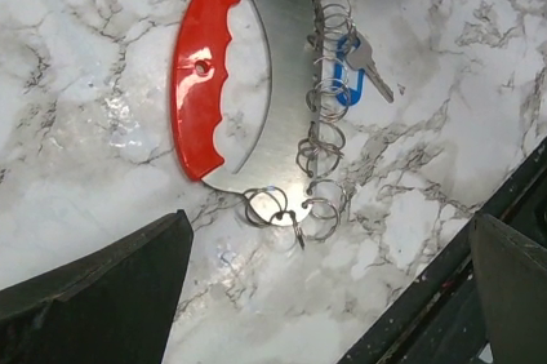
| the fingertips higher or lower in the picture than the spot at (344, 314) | higher |
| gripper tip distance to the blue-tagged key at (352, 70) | 19.5 cm |
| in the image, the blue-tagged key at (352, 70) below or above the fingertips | above |
